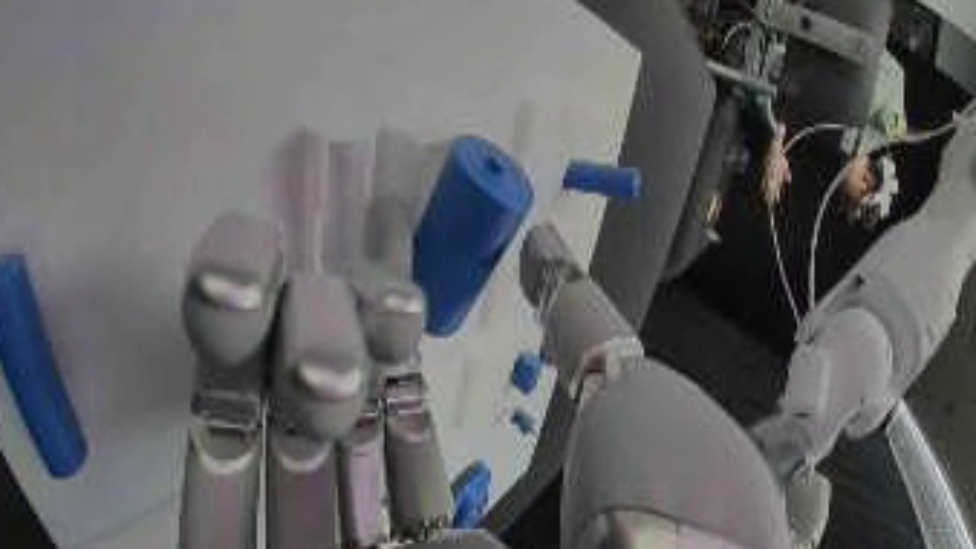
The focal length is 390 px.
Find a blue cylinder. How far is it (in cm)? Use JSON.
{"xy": [480, 197], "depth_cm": 12.9}
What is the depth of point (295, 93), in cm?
10.5
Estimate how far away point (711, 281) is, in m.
2.499
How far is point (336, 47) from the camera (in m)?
0.108
